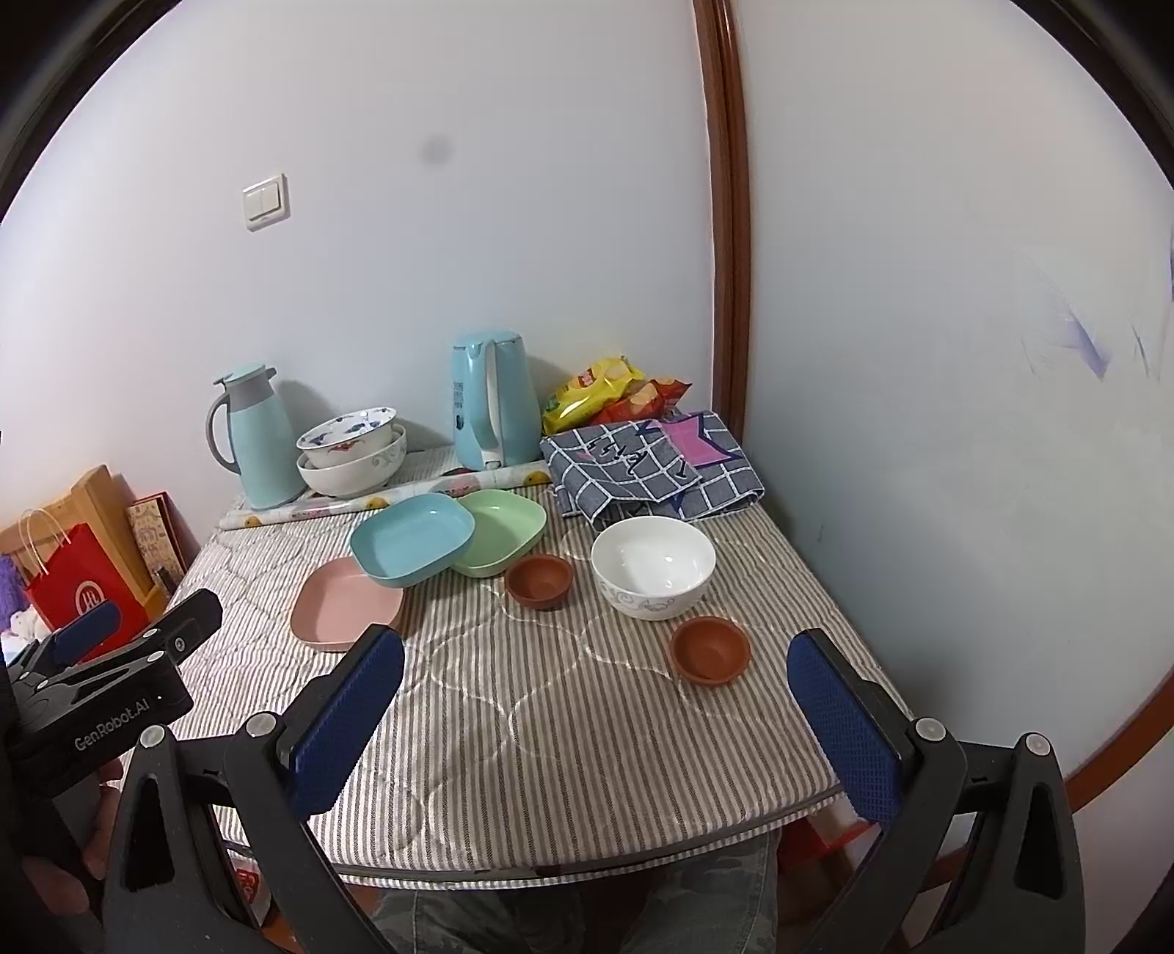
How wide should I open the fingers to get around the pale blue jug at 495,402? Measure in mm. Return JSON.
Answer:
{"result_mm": 128}
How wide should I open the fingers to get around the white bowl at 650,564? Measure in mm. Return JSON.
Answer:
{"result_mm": 120}
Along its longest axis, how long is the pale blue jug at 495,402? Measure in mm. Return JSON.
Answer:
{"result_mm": 202}
